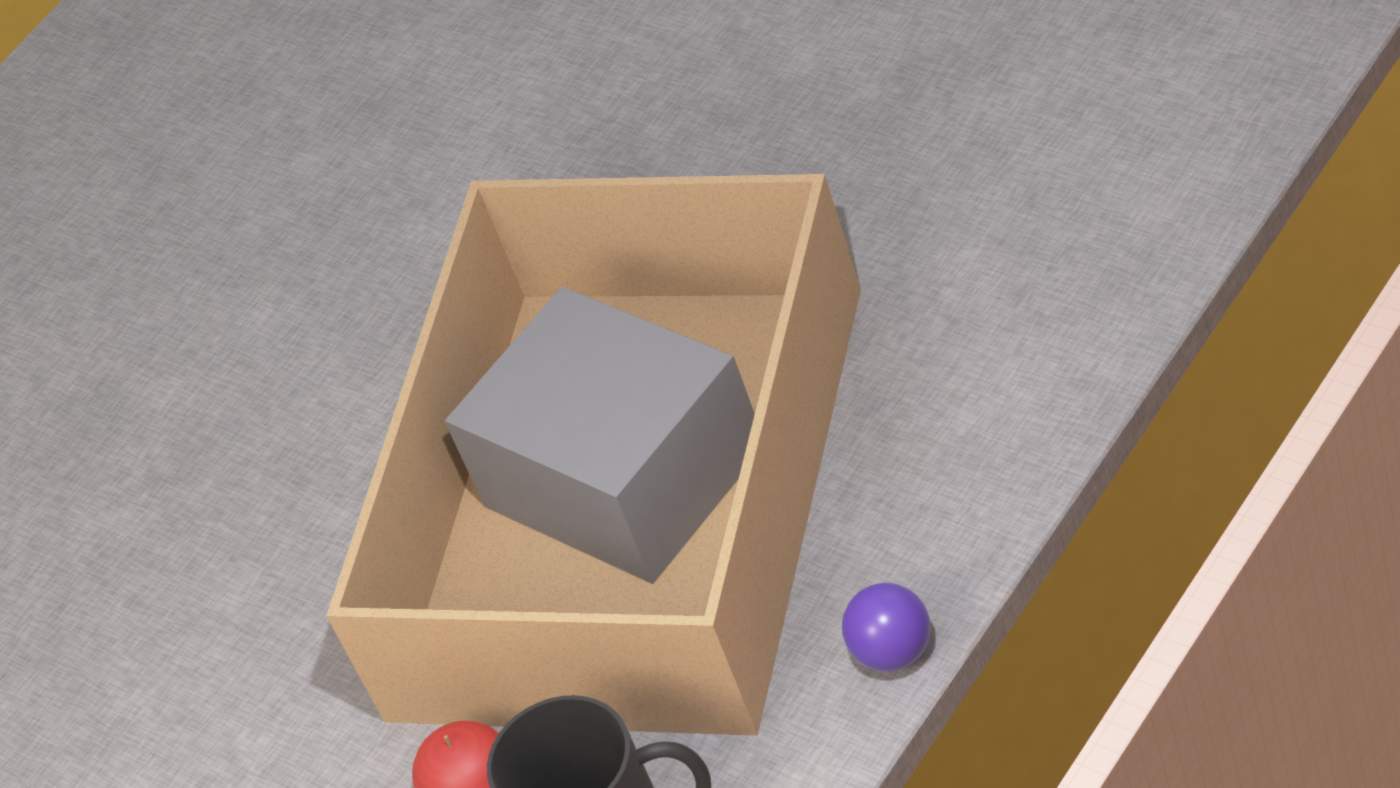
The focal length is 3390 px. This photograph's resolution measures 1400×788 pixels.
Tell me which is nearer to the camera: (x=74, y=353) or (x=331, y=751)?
(x=331, y=751)

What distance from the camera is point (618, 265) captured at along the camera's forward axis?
2.425 metres

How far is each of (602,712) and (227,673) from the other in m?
0.354

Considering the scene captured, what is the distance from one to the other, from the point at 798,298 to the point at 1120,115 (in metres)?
0.337

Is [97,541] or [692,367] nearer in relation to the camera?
[692,367]

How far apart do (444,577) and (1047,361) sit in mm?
438

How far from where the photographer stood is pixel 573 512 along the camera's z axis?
2.262 metres

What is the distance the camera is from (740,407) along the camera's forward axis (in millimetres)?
2283

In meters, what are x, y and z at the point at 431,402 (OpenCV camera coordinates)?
(-0.183, 0.006, 2.311)

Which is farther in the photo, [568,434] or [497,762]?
[568,434]

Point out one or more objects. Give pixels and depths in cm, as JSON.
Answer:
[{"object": "ball", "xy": [886, 627], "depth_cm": 213.9}]

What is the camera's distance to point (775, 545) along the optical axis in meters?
2.208

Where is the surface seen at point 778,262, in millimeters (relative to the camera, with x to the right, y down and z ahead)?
(55, -93, 2386)

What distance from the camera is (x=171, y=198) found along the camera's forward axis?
2.645 meters

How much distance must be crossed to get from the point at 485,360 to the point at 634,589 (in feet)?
0.756

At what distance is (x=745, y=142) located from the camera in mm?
2528

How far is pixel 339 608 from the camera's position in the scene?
2.168 meters

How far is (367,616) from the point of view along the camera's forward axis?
2.158 metres
